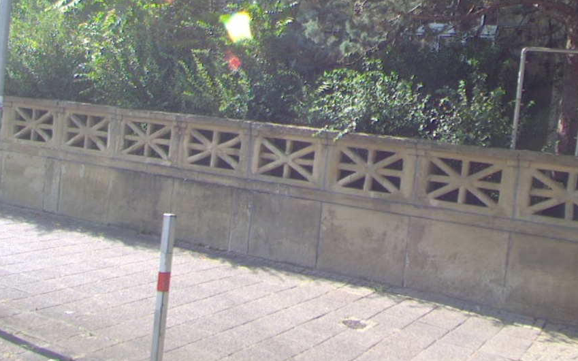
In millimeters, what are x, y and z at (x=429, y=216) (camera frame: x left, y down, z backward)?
(-1327, 329, -6287)

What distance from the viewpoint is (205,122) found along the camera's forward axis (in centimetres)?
739

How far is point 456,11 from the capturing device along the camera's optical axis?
6.57 meters

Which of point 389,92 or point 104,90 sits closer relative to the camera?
point 389,92

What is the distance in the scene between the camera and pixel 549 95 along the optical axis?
30.6 feet

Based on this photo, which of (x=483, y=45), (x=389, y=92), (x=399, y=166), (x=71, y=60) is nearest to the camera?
(x=399, y=166)

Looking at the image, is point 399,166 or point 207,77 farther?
point 207,77

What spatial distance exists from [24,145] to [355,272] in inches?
188

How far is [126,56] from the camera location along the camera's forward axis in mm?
8578

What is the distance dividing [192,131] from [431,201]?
2.84 m

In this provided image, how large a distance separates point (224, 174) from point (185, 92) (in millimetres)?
1269

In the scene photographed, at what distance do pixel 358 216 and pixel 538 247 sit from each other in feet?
5.55

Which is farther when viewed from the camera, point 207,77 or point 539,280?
point 207,77

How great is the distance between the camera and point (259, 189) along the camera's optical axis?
7110 mm

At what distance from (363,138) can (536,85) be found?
13.2 feet

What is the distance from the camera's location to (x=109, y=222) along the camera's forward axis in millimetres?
8062

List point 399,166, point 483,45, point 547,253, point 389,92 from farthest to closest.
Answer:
point 483,45
point 389,92
point 399,166
point 547,253

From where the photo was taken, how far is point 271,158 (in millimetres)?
7119

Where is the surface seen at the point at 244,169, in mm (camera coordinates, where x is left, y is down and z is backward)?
(469, -111, -7216)

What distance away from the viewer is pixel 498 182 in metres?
6.70

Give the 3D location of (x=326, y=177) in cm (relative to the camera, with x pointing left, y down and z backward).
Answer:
(-38, -3, -677)

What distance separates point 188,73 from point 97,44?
185 cm

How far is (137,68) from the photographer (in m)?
8.09
